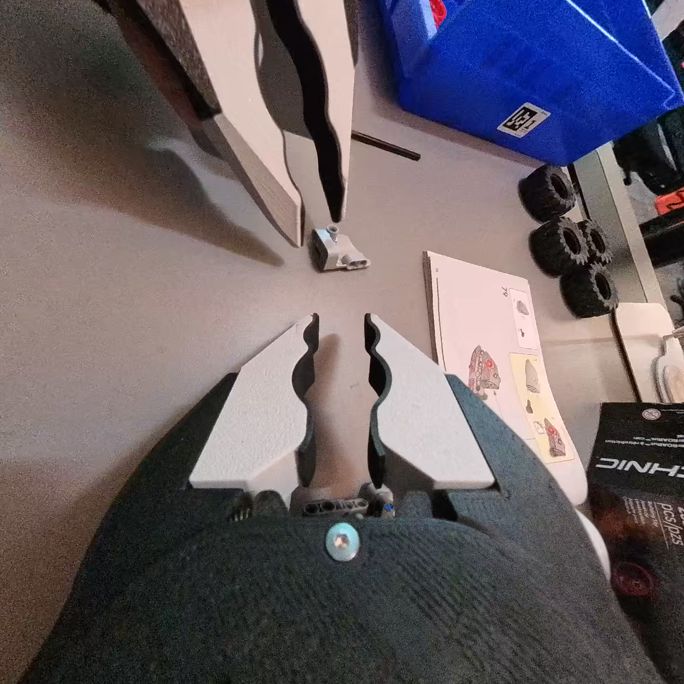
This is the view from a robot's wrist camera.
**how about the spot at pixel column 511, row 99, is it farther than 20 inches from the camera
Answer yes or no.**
No.

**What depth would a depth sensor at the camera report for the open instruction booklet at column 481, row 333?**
~9.0 inches.

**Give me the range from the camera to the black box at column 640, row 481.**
~8.5 inches.

